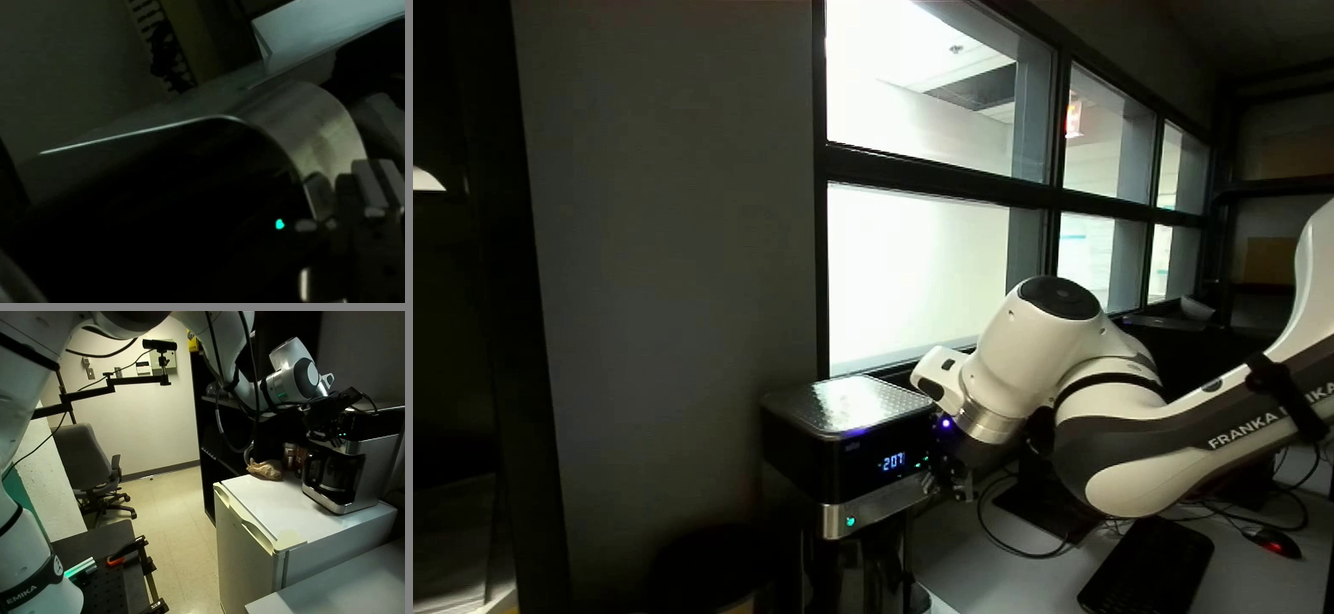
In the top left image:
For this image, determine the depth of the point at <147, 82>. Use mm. 665
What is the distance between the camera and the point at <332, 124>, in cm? 20.4
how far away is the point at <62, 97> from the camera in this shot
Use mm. 575
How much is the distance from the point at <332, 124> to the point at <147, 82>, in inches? 19.1
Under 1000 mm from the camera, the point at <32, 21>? Yes
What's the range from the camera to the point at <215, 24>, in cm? 70.4
